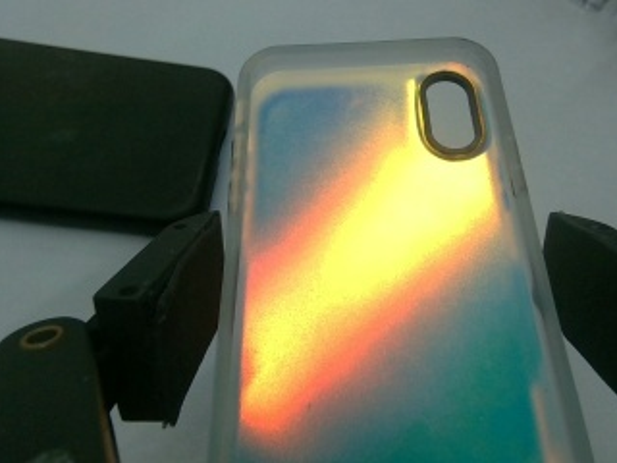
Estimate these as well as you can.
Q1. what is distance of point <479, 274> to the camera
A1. 8.4 centimeters

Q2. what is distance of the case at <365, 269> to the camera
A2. 8.8 centimeters

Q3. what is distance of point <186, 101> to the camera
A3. 17.1 centimeters

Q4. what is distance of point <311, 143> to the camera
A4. 10.3 centimeters

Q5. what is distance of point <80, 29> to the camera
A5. 19.9 centimeters

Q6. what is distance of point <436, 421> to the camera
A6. 7.4 centimeters

